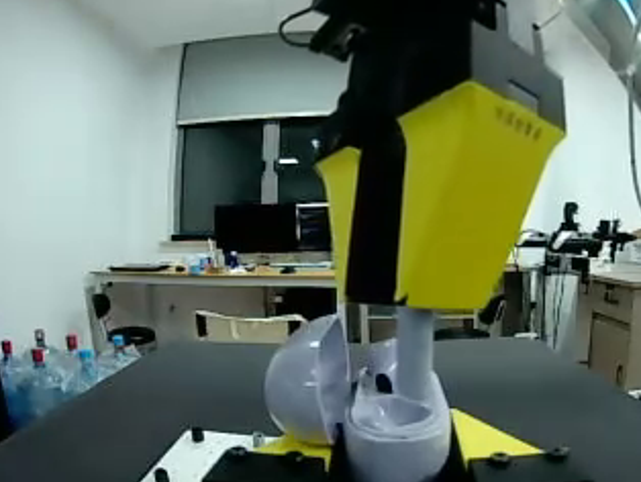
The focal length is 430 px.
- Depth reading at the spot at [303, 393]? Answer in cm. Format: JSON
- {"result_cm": 9}
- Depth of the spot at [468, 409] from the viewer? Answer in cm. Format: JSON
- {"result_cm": 42}
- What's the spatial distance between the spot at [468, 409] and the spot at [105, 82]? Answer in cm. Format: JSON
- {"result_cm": 306}
